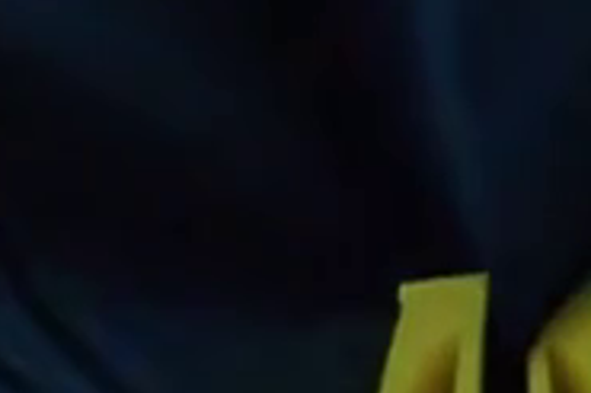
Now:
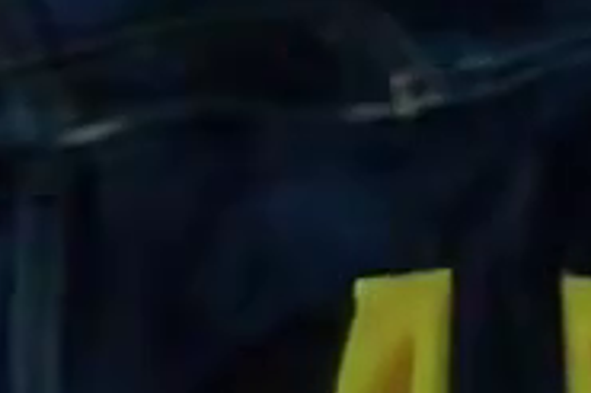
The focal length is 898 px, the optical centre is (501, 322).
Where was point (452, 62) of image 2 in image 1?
out of view
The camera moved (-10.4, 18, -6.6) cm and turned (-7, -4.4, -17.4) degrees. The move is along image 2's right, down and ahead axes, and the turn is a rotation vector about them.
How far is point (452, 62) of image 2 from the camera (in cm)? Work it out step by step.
In image 1: out of view, so can't triangulate
Depth ~ 25.5 cm
